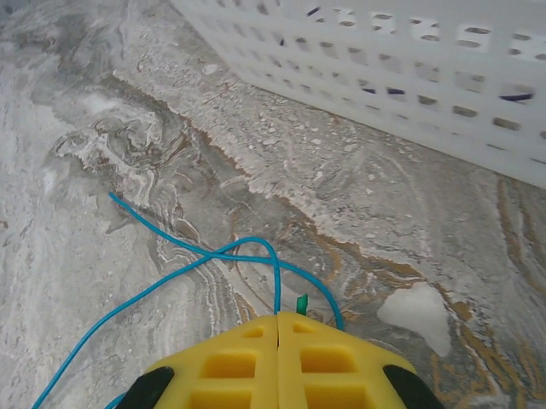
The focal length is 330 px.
Question: How far forward along the gripper's axis does the white basket at <432, 72> sit relative to the gripper's fingertips (inches)? Just the number.
Answer: 0.9

Question: Operator check: the white basket at <432, 72> left or right of TCP?
Answer: right

Question: in the cam frame, jaws up or down toward the white basket at <432, 72>
Answer: up

